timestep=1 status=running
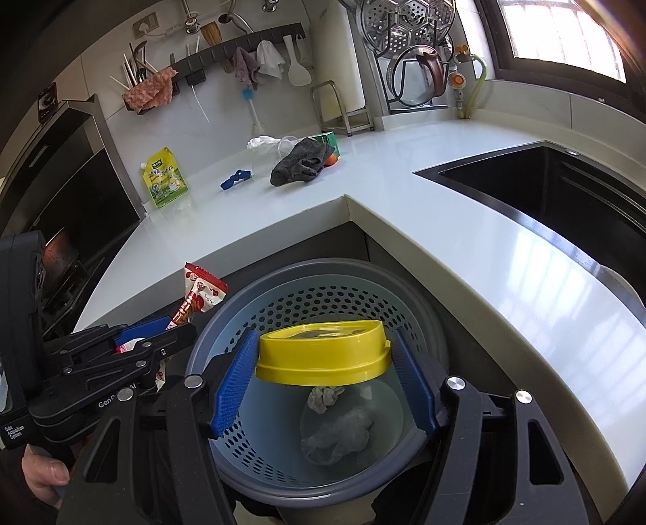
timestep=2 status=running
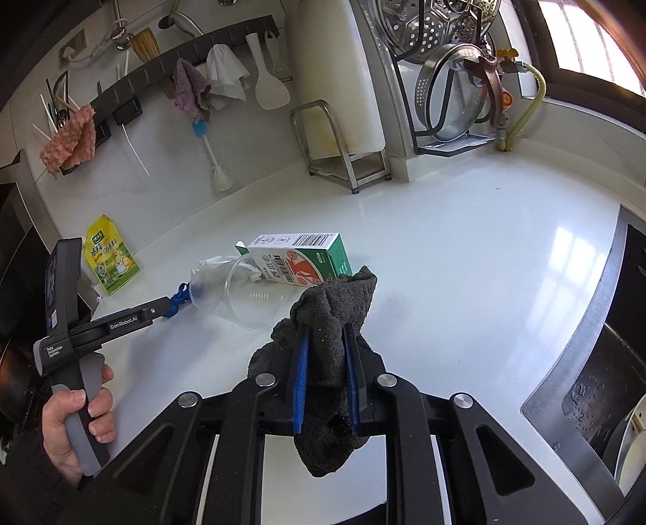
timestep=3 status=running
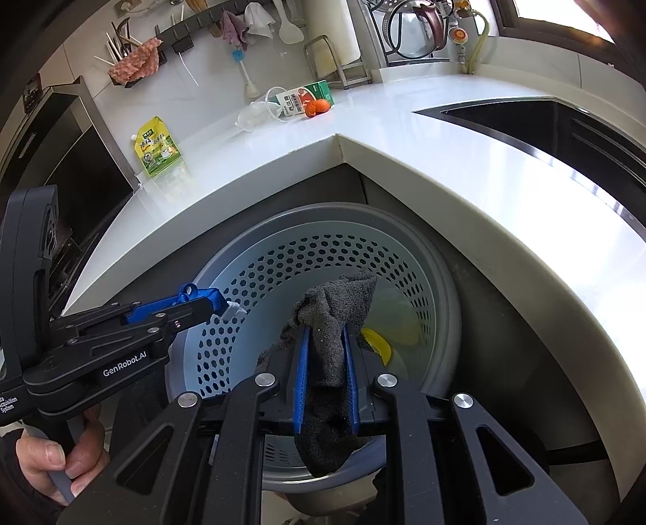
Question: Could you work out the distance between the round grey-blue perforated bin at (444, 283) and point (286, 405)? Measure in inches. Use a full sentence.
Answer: The real-world distance between the round grey-blue perforated bin at (444, 283) and point (286, 405) is approximately 5.2 inches.

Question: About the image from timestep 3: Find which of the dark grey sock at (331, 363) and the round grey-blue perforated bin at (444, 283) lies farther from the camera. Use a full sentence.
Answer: In terms of distance to the camera, between the dark grey sock at (331, 363) and the round grey-blue perforated bin at (444, 283) the larger belongs to the round grey-blue perforated bin.

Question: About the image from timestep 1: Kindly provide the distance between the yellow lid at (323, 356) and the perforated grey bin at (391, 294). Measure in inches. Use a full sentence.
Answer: The estimated distance from the perforated grey bin at (391, 294) to the yellow lid at (323, 356) is 6.9 inches.

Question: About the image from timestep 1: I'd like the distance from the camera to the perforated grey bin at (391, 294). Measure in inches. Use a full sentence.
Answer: From the lens, the perforated grey bin at (391, 294) is about 10.2 inches away.

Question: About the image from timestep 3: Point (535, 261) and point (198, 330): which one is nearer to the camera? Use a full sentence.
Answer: Measured from the camera, the closer of point (535, 261) and point (198, 330) is point (535, 261).

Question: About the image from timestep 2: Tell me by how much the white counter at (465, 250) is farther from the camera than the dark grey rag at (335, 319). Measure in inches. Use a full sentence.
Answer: The white counter at (465, 250) is farther from the camera than the dark grey rag at (335, 319) by 4.4 inches.

